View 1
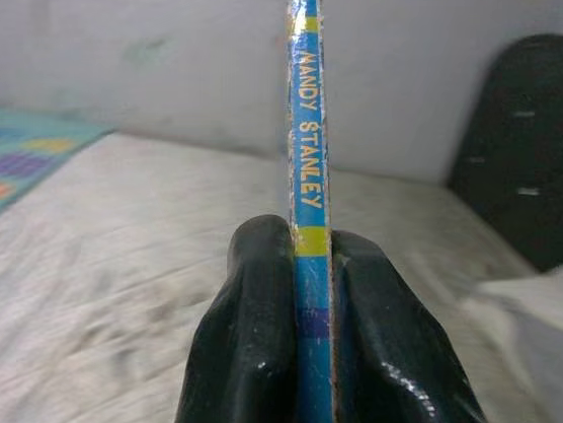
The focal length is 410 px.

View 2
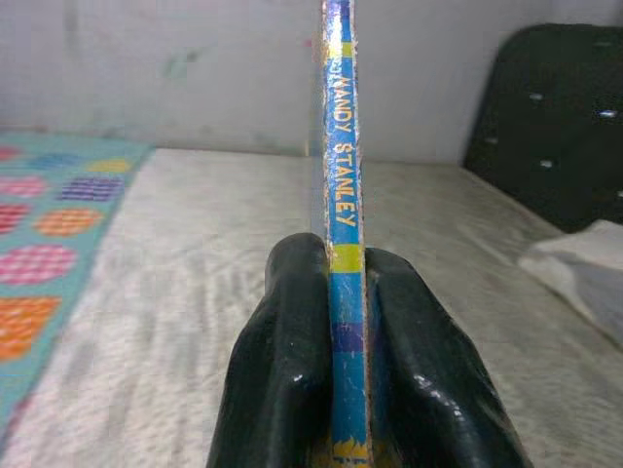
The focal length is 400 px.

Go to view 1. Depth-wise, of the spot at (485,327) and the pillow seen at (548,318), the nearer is the pillow seen at (548,318).
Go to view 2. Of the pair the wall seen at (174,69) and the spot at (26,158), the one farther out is the wall seen at (174,69).
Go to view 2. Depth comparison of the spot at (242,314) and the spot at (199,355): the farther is the spot at (242,314).
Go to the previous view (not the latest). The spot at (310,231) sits 3.2 inches from the camera.
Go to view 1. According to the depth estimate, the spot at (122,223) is 34.1 inches from the camera.
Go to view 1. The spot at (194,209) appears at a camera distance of 38.4 inches.
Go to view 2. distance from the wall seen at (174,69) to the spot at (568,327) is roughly 50.4 inches
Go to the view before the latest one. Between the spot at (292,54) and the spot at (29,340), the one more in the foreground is the spot at (292,54).
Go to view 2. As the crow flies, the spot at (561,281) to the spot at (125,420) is 33.2 inches.
